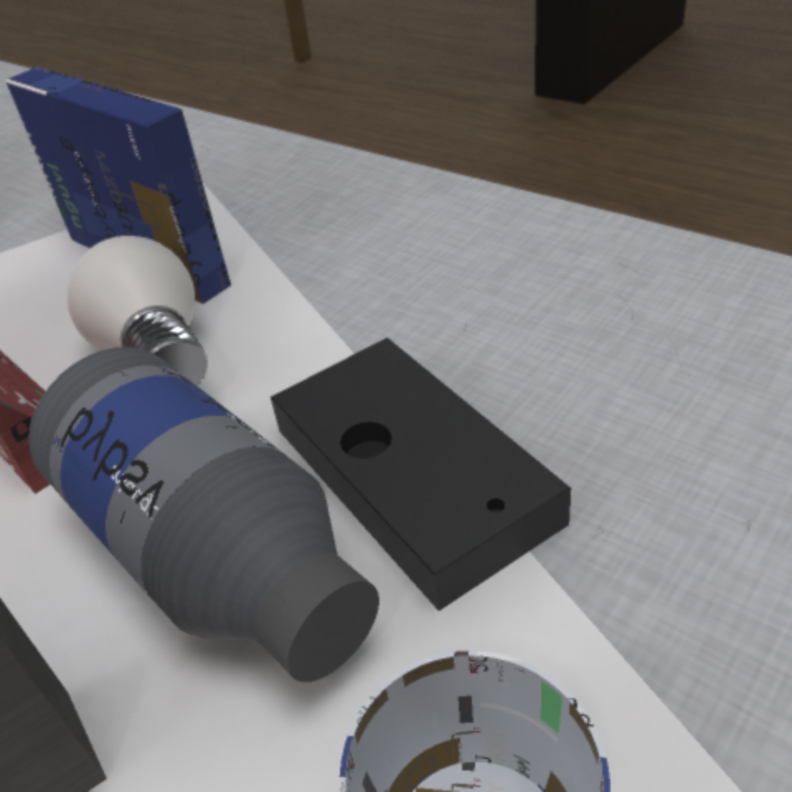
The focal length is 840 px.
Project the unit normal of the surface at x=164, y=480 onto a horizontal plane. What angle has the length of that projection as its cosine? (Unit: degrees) 69
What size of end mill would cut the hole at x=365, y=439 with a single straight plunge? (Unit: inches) 0.7
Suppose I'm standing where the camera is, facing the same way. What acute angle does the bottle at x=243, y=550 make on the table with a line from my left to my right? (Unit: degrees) 46
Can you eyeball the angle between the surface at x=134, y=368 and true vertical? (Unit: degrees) 68
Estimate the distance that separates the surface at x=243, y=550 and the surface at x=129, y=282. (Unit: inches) 5.8
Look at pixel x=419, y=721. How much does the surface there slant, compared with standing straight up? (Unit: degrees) 6
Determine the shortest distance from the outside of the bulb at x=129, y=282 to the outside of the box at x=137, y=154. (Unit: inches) 0.3
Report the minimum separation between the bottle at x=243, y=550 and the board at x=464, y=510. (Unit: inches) 0.5
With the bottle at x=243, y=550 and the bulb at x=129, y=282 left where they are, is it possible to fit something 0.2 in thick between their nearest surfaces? yes
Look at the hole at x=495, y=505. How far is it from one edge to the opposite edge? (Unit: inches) 0.2
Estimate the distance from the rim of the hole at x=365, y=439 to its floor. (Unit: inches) 0.4
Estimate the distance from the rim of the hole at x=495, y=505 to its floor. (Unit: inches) 0.2
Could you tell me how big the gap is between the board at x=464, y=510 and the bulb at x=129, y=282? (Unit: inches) 1.1
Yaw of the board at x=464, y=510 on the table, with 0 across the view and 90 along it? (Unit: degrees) 55
